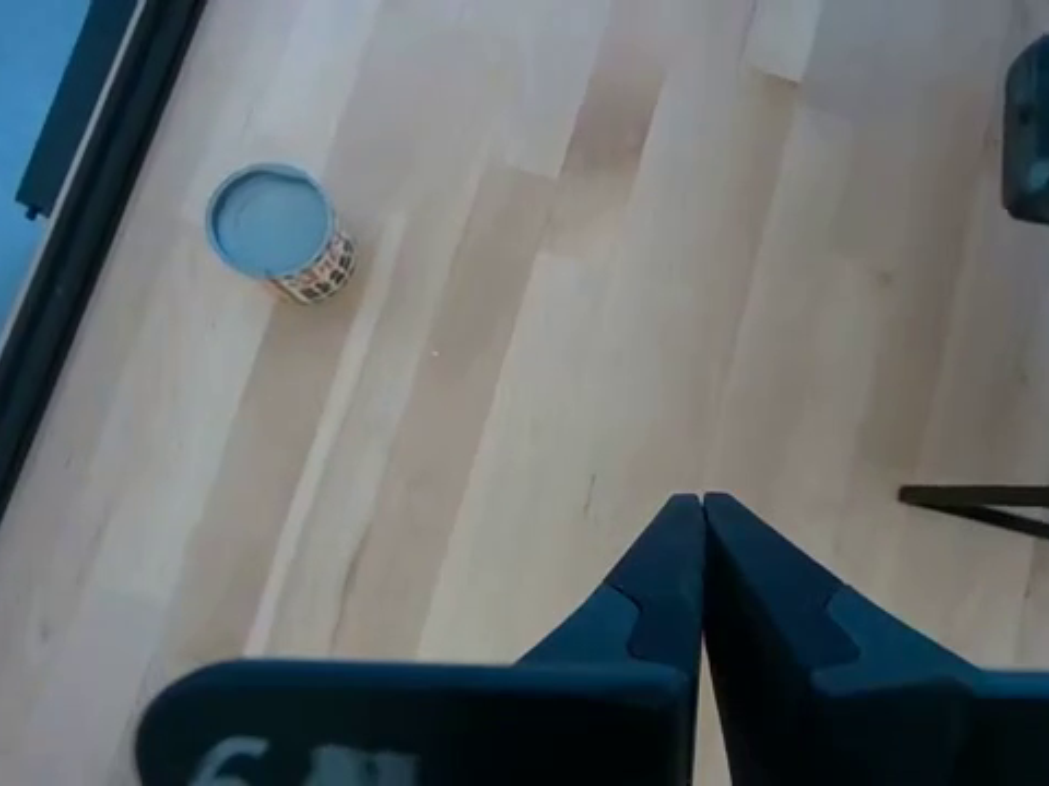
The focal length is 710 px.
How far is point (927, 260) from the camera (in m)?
0.494
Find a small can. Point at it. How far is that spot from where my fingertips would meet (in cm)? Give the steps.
Where the fingertips would meet: at (695, 524), depth ≈ 11.0 cm
Small can: at (276, 232), depth ≈ 38.2 cm
Ahead = object depth − fingertip depth = 38.2 − 11.0 = 27.2 cm
Right of the fingertips ≈ -20.1 cm
Down from the fingertips ≈ -11.0 cm
Distance = √(ahead² + right² + down²) = √(27.2² + (-20.1)² + (-11.0)²) = 35.6 cm
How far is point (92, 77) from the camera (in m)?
0.436
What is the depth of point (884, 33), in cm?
51.2
